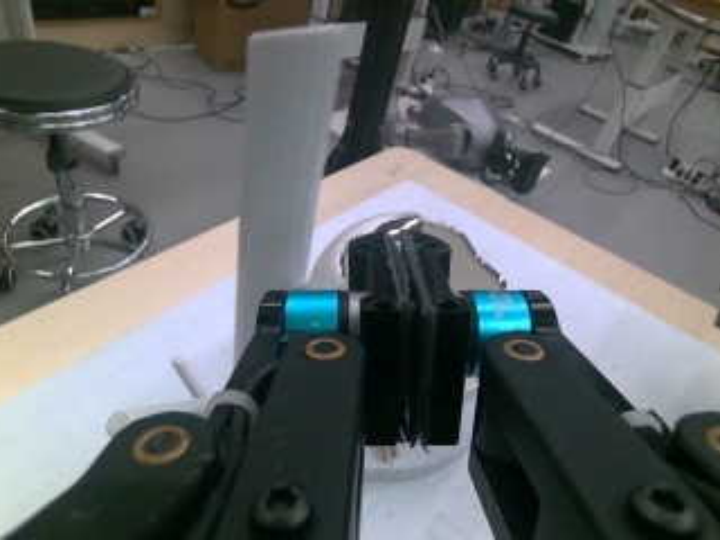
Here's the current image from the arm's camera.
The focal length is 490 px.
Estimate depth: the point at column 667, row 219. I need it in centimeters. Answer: Approximately 221.2 cm.
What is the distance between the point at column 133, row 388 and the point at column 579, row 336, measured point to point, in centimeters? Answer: Approximately 37.1 cm.
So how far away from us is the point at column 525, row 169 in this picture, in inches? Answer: Approximately 75.2 in.
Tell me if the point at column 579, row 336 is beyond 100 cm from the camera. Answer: No.
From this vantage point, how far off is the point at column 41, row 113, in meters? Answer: Approximately 0.801 m.
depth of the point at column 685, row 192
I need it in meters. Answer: Approximately 2.485 m.
